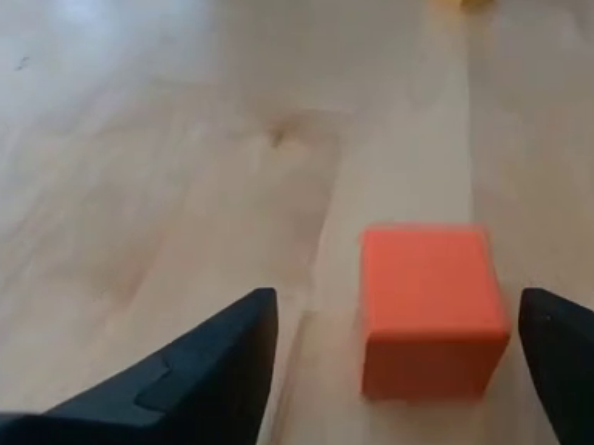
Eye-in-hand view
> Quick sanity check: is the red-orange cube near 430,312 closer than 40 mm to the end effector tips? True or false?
True
